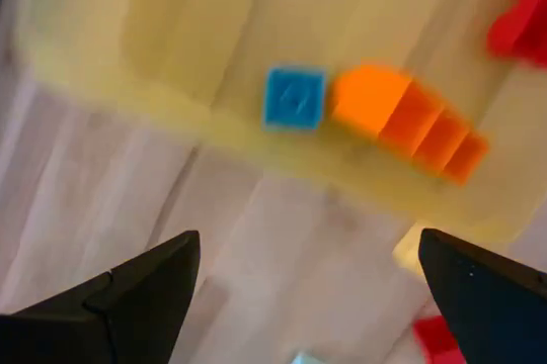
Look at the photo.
> Which way should I push the blue block at 294,102 to get it farther from the red block at 537,31: left or right, from the camera's view?
Left.
> If the blue block at 294,102 were exchanged with the red block at 537,31, would the blue block at 294,102 have to travel leftward in the camera's view?
No.
> With scissors working down from the picture's top, which of the orange block at 469,155 or the red block at 537,31 do they reach first?
The red block.
